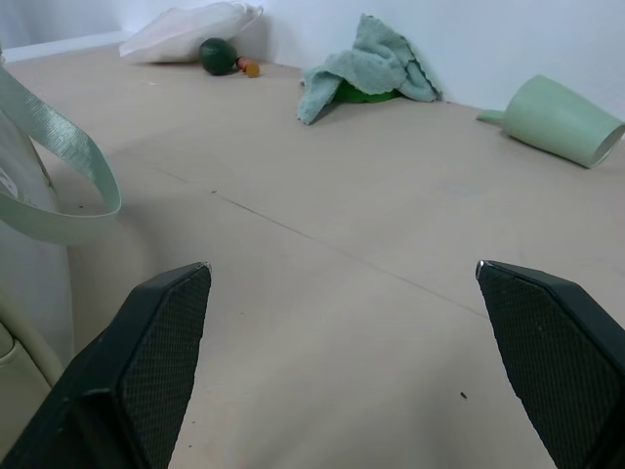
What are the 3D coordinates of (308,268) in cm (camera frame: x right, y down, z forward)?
(-0.1, 2.2, 25.8)

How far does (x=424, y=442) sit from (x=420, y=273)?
0.117 metres

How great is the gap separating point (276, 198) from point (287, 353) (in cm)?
16.1

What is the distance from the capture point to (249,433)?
0.536 ft

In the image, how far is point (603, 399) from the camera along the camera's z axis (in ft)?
0.198

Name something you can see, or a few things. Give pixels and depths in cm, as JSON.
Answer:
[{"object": "pouch strap", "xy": [90, 162], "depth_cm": 22.6}]

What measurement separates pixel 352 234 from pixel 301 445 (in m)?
0.158

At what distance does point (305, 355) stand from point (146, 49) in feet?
2.205

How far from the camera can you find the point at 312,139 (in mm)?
428

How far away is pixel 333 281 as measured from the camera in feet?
0.808

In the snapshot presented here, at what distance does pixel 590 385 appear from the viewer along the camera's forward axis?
6.2 centimetres

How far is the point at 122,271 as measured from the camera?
250mm

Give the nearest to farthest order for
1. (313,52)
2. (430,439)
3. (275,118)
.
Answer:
(430,439) → (275,118) → (313,52)

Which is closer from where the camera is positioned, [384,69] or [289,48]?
[384,69]

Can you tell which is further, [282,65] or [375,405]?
[282,65]

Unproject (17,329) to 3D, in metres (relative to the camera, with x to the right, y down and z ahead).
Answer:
(-0.091, 0.029, 0.119)

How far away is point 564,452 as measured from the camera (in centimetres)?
6.9

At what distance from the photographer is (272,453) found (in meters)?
0.158
